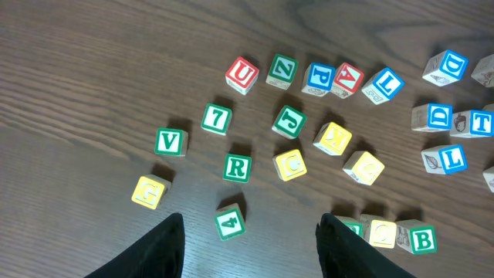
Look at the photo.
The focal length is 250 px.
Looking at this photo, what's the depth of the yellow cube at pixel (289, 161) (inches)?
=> about 11.5 in
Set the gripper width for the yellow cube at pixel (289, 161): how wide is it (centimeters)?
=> about 3.2 cm
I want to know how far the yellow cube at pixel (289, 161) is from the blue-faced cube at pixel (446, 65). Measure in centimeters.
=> about 22.9 cm
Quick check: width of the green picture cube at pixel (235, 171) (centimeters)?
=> about 2.9 cm
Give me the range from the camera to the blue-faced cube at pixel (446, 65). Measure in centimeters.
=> about 30.6 cm
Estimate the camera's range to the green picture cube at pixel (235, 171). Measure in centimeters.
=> about 28.9 cm
